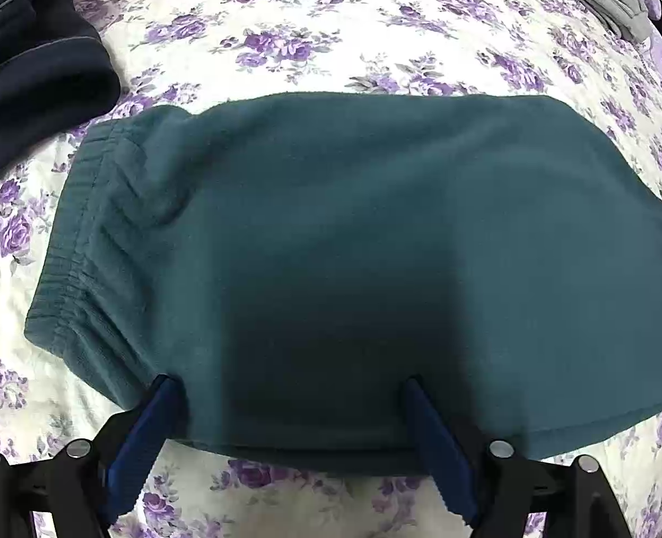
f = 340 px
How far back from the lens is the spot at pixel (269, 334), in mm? Around 107 millimetres
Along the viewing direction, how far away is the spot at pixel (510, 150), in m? Around 0.143 metres
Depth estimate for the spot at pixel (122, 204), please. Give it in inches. Around 4.1 inches
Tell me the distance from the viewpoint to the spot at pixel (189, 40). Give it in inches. Around 6.3 inches
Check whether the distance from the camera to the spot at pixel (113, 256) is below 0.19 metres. Yes
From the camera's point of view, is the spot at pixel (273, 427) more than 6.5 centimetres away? Yes
